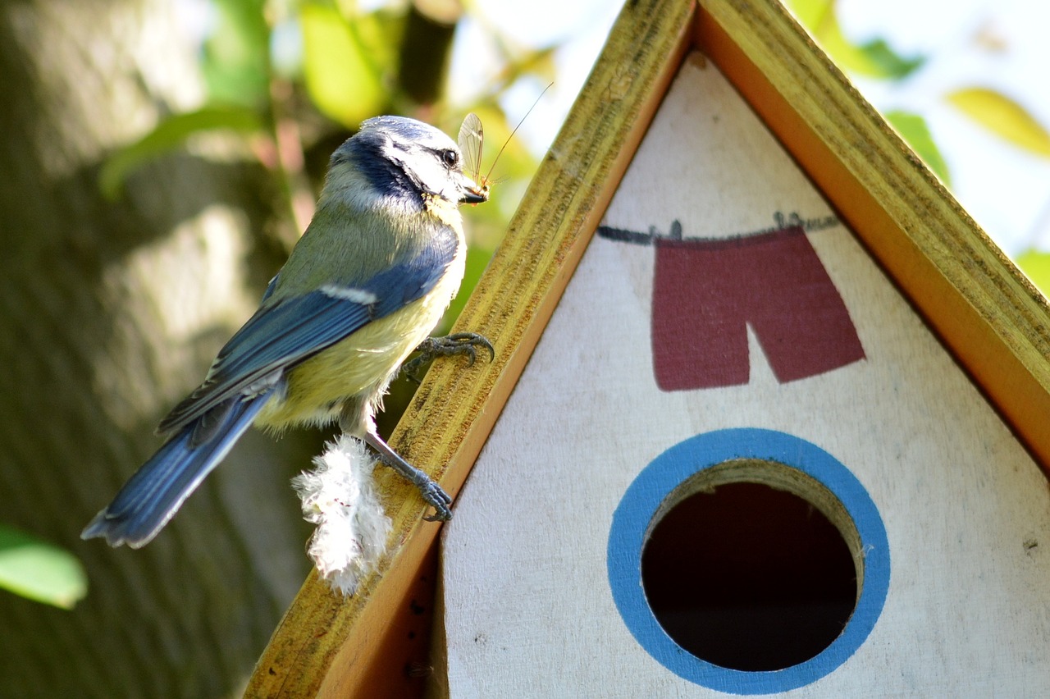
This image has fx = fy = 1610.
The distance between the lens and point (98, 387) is 0.401 meters.
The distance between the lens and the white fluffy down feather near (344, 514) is 0.260 meters.
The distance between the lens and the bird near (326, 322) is 0.311 meters.
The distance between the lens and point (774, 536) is 0.343 meters.
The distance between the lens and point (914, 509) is 0.278 meters.
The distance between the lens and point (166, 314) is 0.408 meters.
